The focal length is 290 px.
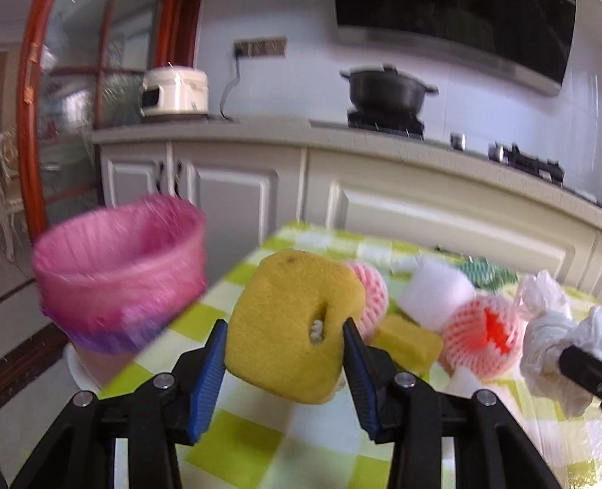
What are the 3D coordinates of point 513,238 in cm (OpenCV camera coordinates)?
(46.0, -1.9, 48.9)

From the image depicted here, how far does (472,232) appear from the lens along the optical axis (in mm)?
522

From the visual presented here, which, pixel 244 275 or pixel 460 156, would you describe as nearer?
pixel 244 275

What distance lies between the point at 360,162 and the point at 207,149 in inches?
14.63

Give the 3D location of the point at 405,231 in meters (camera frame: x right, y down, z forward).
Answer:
(0.220, -0.028, 0.574)

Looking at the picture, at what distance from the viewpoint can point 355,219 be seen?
1.974ft

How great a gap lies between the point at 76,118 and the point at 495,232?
1.39 m

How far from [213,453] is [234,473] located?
22 mm

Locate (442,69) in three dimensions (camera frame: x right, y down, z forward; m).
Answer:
(0.552, -0.677, 0.846)

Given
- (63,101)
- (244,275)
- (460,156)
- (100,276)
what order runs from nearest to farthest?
(100,276) → (244,275) → (460,156) → (63,101)

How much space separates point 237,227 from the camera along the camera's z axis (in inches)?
27.86

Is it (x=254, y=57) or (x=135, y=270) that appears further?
(x=254, y=57)

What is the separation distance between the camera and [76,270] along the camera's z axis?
1.094 feet

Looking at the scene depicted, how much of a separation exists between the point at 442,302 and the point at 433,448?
246 mm

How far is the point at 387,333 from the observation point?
24.8cm

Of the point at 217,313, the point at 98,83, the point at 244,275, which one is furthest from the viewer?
the point at 98,83

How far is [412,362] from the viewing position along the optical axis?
22.7 centimetres

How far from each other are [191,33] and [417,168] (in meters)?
1.28

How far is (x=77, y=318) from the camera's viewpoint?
21.8cm

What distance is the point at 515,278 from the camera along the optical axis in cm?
29.8

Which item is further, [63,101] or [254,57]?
[254,57]

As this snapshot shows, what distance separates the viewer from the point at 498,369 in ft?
0.65

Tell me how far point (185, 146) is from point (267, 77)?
640 mm
